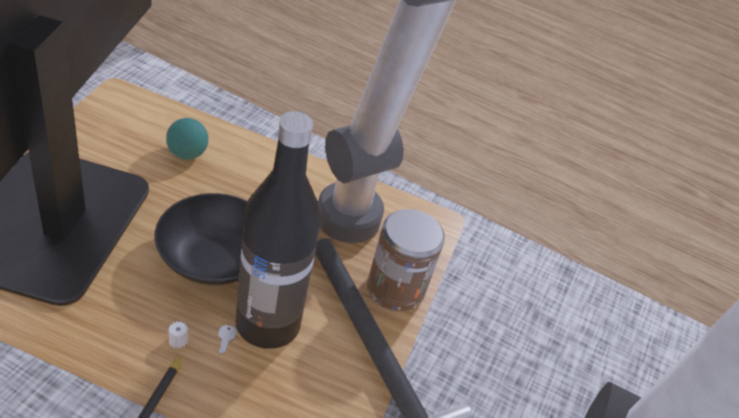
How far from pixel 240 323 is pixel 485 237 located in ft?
1.213

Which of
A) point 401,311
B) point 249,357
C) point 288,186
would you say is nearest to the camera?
point 288,186

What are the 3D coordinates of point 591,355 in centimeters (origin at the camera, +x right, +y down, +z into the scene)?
(27.1, 17.9, 95.4)

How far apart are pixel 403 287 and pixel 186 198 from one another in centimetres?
29.0

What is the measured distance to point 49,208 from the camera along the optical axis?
886mm

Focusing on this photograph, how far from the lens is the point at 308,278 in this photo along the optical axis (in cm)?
82.8

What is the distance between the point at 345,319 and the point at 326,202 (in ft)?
0.535

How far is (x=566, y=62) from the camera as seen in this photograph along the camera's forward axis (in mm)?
2596

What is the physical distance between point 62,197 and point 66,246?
6.7cm

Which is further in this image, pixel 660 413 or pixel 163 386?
pixel 163 386

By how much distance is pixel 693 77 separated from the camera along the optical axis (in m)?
2.667

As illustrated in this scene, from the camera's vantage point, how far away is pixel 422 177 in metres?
2.073

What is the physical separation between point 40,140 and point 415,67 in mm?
397

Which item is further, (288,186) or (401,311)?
(401,311)

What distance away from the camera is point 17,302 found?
34.03 inches

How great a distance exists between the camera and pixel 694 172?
7.529 ft

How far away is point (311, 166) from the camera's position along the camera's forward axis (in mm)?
1100

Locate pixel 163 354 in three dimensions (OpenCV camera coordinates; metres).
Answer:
(-0.225, 0.159, 0.851)

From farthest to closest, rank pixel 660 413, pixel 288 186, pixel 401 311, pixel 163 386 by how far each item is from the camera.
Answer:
pixel 401 311, pixel 163 386, pixel 288 186, pixel 660 413

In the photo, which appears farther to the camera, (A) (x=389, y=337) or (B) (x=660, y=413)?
(A) (x=389, y=337)

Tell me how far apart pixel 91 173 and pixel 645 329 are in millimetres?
738

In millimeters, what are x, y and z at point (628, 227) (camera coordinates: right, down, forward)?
(690, 50, 2077)

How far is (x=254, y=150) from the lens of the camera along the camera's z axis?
110.3cm
